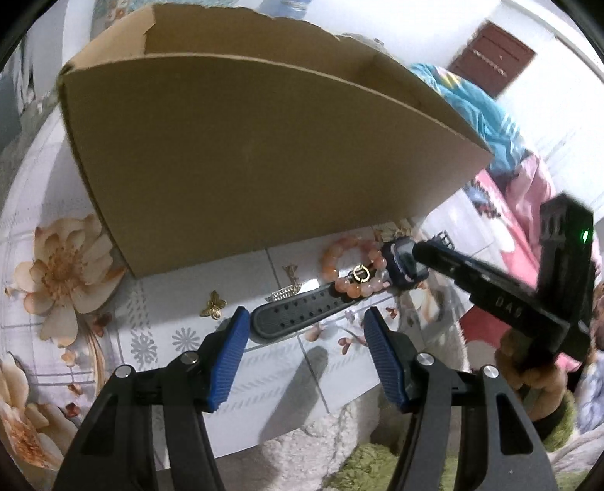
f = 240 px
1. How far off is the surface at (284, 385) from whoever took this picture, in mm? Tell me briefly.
Maybe 113 mm.
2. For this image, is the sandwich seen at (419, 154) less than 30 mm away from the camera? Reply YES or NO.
I don't see the sandwich anywhere in the frame.
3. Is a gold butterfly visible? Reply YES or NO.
YES
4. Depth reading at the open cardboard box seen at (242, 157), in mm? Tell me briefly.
The depth is 70 mm.
